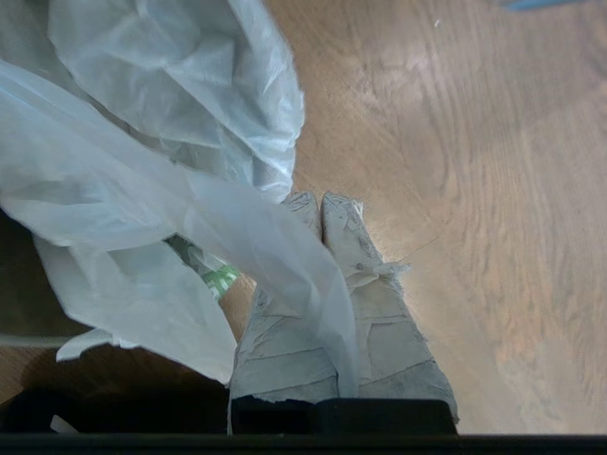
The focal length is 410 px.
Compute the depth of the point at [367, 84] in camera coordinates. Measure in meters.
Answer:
It's roughly 0.490 meters from the lens.
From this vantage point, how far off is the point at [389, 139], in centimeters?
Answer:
Looks like 51.6 centimeters.
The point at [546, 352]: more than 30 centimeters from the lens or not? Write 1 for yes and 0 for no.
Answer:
1
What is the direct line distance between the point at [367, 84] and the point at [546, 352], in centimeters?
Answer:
Straight line: 57.5 centimeters.
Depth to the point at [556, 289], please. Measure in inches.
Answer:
It's about 26.6 inches away.
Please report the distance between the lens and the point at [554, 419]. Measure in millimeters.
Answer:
The depth is 818 millimeters.
